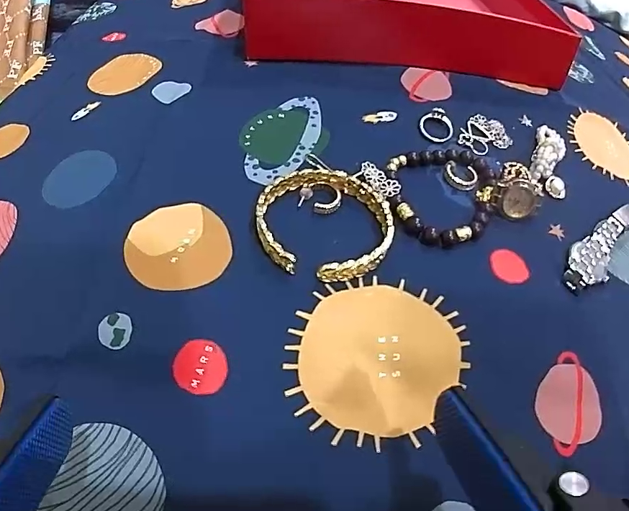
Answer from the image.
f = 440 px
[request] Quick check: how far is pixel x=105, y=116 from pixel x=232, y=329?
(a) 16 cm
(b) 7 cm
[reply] a
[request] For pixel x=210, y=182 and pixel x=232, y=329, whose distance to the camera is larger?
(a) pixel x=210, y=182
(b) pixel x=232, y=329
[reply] a
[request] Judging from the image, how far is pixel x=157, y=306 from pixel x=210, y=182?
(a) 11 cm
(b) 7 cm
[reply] b
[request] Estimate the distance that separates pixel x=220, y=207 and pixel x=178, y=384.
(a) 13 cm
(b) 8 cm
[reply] b
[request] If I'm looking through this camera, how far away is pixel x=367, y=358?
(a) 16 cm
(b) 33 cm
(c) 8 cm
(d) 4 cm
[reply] a
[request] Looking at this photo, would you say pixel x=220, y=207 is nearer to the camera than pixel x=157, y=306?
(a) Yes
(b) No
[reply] b
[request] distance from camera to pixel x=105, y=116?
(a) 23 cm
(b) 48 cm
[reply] a
